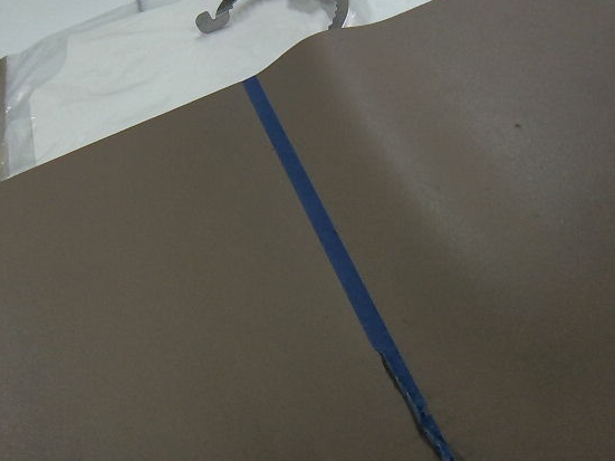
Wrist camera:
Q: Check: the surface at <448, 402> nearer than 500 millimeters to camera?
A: yes
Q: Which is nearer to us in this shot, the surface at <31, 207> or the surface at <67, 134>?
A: the surface at <31, 207>
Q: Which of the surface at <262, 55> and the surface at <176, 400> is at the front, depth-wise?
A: the surface at <176, 400>
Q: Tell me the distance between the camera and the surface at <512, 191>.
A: about 273 millimeters
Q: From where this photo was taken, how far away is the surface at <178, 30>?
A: about 538 millimeters
